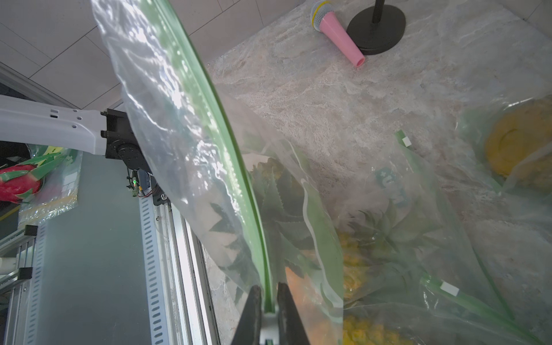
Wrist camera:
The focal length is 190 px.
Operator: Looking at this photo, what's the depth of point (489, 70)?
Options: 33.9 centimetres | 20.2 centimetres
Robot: 33.9 centimetres
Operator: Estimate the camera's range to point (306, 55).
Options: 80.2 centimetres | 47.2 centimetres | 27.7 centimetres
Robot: 47.2 centimetres
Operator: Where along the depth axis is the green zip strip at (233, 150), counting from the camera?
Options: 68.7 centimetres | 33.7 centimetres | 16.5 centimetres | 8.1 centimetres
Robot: 8.1 centimetres
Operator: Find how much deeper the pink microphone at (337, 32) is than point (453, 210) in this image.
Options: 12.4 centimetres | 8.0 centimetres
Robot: 12.4 centimetres
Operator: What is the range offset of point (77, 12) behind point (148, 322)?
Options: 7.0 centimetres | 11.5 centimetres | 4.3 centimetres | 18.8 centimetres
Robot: 7.0 centimetres
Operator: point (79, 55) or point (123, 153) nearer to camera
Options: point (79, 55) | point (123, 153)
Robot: point (123, 153)
